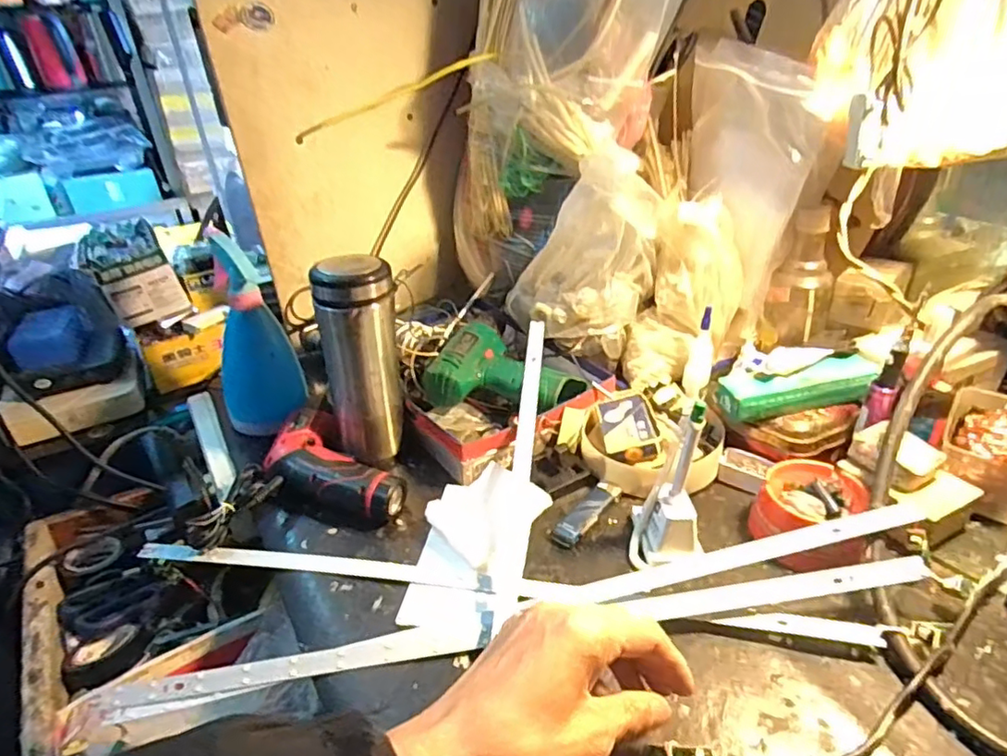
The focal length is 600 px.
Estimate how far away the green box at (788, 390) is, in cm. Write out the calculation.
Edge pixels: (715, 399), (879, 373)
Real size ≈ 15.3 cm
Apparent size = √((879 − 715)² + (399 − 373)²) = 166 px
Distance = focal length × real size / apparent size = 600 × 15.3 / 166 = 55.3 cm
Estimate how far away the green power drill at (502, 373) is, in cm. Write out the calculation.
Edge pixels: (422, 376), (587, 383)
Real size ≈ 17.3 cm
Apparent size = √((587 − 422)² + (383 − 376)²) = 165 px
Distance = focal length × real size / apparent size = 600 × 17.3 / 165 = 62.9 cm
